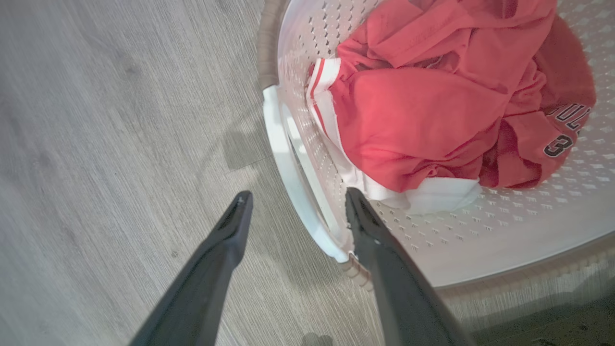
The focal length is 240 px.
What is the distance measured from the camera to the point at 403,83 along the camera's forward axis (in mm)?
201

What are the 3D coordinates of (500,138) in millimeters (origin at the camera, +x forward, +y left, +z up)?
(215, -181, 26)

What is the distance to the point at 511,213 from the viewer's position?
0.190 m

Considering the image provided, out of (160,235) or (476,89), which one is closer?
(476,89)

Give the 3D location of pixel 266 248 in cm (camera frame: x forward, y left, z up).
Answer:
(32.9, 5.6, -11.5)

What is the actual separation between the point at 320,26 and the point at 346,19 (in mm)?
30

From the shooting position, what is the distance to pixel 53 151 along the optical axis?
32.7 centimetres

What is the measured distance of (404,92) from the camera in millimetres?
203

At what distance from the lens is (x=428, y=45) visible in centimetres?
18.6

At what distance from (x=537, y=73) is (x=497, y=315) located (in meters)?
0.328

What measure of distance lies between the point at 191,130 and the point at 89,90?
15.2 centimetres

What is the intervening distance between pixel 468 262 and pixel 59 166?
0.513 m

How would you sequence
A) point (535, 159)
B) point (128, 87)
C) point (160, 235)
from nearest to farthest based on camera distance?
point (535, 159) < point (128, 87) < point (160, 235)

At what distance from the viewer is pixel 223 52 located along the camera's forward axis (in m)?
0.277

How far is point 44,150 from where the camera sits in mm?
327

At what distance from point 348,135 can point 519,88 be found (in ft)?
0.533

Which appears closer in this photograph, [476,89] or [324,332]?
[476,89]

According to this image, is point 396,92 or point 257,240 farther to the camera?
point 257,240

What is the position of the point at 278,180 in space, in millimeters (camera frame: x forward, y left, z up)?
(306, 37, -18)

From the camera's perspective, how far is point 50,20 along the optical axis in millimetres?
284

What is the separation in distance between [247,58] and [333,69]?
122mm

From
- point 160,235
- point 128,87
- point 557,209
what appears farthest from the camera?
point 160,235

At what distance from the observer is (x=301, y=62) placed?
187 millimetres
